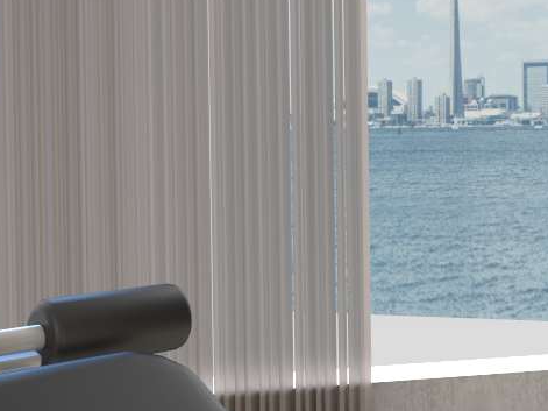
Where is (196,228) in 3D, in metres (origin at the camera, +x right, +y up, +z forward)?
(-0.19, -0.06, 2.63)

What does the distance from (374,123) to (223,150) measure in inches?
1203

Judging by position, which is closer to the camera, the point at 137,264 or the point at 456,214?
the point at 137,264

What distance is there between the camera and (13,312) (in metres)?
2.58

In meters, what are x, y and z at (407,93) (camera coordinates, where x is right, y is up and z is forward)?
(4.24, 3.54, 32.41)

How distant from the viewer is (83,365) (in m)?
1.15

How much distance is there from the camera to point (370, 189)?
33.1 metres

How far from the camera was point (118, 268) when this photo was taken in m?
2.62

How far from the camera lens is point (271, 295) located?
266 centimetres

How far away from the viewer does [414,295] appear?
32792mm

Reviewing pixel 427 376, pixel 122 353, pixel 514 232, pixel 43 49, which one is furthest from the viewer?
pixel 514 232

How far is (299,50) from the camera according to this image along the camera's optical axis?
105 inches

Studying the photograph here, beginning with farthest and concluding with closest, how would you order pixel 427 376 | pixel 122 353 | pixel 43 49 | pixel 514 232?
pixel 514 232 → pixel 427 376 → pixel 43 49 → pixel 122 353

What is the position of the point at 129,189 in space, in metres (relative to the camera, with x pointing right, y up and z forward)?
(-0.36, 0.04, 2.61)

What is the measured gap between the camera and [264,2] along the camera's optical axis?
8.57ft

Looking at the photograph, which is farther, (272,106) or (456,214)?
(456,214)

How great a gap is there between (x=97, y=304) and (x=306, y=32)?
5.11 feet

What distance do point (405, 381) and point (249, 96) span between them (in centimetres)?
88

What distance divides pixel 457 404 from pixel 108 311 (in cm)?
181

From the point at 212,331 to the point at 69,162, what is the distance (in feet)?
1.84

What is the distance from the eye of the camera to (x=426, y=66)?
32132 millimetres

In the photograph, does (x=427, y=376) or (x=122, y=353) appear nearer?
(x=122, y=353)

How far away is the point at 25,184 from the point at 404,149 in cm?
3041
